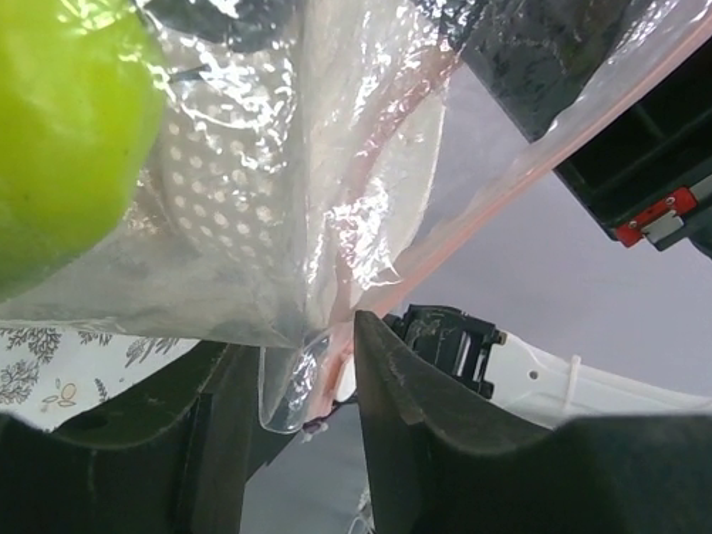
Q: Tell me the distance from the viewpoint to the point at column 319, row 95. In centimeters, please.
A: 10.1 centimeters or so.
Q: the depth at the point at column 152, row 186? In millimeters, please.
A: Roughly 86 millimeters.
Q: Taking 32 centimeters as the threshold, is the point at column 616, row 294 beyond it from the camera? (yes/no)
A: Yes
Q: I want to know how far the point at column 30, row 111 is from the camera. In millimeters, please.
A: It's roughly 59 millimeters from the lens.
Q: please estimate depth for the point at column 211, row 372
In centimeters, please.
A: Somewhere near 9.7 centimeters.
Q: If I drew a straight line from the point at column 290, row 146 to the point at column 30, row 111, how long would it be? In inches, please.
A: That's roughly 1.8 inches.
